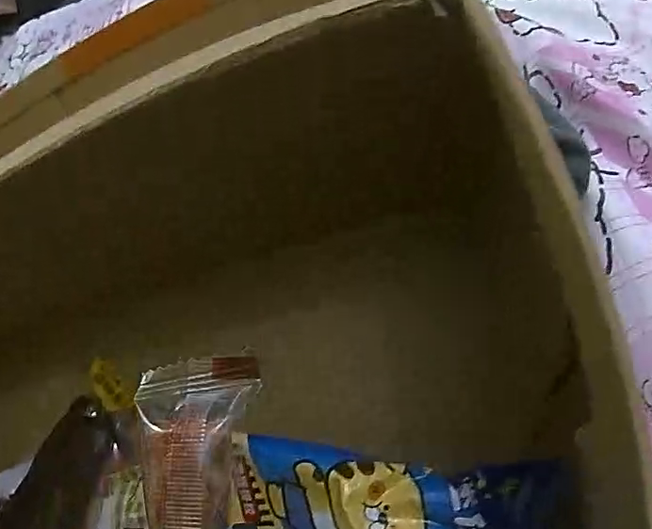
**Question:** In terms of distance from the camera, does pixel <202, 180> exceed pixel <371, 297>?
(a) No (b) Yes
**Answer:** (a) No

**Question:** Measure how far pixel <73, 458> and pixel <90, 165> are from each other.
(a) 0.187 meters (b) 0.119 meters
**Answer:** (b) 0.119 meters

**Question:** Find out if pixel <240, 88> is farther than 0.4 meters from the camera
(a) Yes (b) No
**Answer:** (b) No

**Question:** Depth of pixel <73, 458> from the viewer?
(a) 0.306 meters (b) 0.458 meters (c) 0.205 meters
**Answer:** (c) 0.205 meters

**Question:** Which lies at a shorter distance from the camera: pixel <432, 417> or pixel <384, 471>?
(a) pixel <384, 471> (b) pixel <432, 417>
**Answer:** (a) pixel <384, 471>

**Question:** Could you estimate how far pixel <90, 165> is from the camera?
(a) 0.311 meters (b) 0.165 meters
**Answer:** (b) 0.165 meters

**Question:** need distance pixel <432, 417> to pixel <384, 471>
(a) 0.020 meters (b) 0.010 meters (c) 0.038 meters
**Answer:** (c) 0.038 meters

